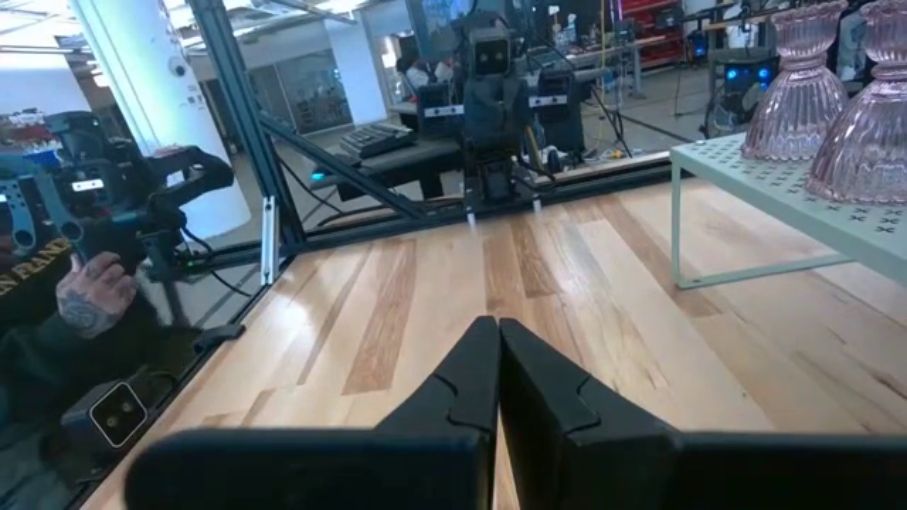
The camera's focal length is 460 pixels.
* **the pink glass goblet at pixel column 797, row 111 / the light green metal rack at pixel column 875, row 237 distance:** 0.142 m
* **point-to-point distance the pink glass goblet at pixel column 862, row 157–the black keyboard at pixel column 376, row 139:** 1.062 m
